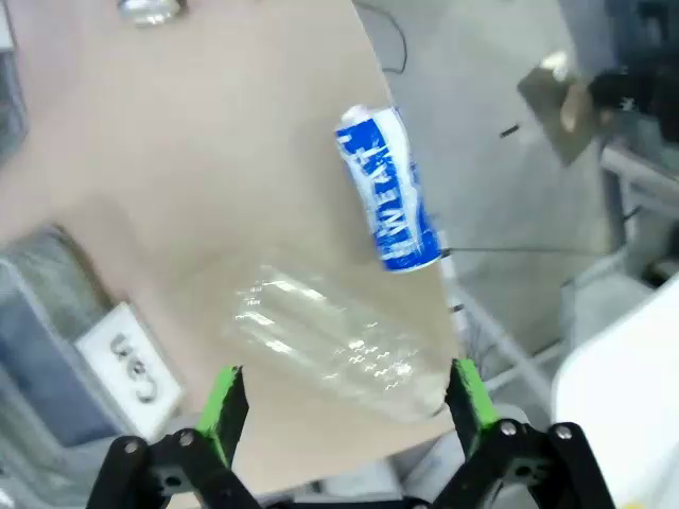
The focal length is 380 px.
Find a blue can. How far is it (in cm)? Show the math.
Location: (373, 145)
Edge pixels: (361, 107), (415, 269)
Apparent span = √((415 − 361)² + (269 − 107)²) = 171 px
Actual span ≈ 13.0 cm
Depth = focal length × actual span ÷ apparent span = 380 × 13.0 ÷ 171 = 28.9 cm
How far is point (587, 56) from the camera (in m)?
1.13
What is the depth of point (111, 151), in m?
0.28
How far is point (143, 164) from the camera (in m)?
0.29
